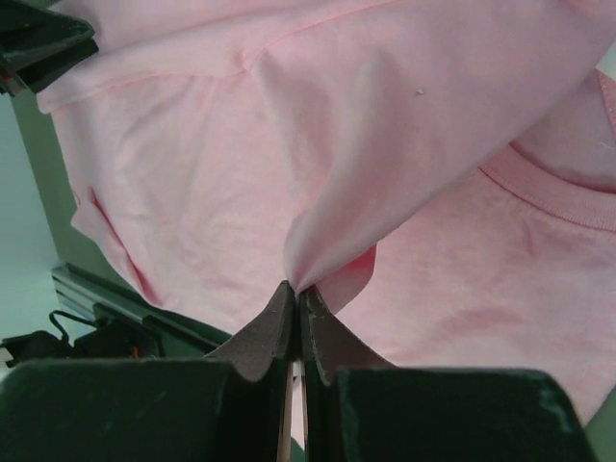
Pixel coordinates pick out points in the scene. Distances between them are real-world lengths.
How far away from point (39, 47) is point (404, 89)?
1.095ft

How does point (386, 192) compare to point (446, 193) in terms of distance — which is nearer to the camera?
point (386, 192)

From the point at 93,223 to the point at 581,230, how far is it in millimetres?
535

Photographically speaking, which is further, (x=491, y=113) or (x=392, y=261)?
(x=392, y=261)

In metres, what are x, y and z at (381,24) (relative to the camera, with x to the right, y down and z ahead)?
(0.038, -0.109, 0.194)

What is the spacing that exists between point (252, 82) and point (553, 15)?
18.1cm

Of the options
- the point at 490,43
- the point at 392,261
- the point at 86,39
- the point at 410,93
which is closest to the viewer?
the point at 490,43

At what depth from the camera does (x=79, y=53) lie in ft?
1.215

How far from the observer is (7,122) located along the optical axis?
0.621 metres

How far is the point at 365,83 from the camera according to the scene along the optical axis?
201 mm

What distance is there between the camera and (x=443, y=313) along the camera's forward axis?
225mm

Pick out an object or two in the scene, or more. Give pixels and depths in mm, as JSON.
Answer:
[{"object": "pink cloth", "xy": [192, 173], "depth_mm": 343}]

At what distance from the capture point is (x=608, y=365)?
177 mm

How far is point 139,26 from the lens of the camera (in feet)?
1.071

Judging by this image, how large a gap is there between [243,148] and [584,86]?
0.216m

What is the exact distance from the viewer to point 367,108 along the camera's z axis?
0.632 ft

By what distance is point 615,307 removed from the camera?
168mm

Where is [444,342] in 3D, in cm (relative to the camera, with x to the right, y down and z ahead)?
(8.3, 6.6, 23.0)
